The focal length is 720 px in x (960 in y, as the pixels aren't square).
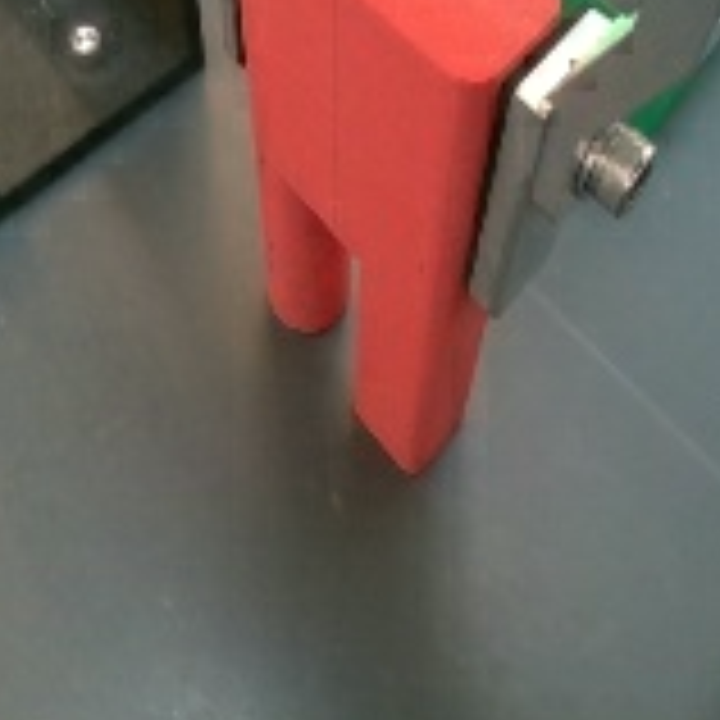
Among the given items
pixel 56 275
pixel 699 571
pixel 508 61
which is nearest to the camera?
pixel 508 61

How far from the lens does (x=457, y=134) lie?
109 mm

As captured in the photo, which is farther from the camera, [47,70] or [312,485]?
[47,70]

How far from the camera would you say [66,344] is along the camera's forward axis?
19.3cm

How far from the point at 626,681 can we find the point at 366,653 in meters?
0.059

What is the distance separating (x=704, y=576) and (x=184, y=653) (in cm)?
12.5

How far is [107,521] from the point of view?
0.174 m

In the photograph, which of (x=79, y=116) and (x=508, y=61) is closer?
(x=508, y=61)

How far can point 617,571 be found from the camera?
0.588 feet

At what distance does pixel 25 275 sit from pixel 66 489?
5.4 cm

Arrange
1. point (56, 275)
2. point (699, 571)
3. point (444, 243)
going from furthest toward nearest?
point (56, 275) → point (699, 571) → point (444, 243)

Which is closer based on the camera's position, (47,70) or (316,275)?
(316,275)

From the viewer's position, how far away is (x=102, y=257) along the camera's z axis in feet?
0.674

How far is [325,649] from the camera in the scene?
0.166 m

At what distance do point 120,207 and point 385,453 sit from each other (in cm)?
9.9

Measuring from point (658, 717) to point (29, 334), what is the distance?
0.566 feet

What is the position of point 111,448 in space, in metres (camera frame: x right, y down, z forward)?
(-0.064, 0.017, 0.182)

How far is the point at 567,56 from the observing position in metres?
0.102

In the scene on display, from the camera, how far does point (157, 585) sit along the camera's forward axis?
0.169 metres

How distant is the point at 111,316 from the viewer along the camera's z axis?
19.7 centimetres

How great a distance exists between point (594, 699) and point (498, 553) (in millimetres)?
31

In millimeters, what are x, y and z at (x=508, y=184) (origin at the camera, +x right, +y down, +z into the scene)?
(24, -21, 114)

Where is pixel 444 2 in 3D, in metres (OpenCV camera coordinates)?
(0.013, -0.041, 0.107)
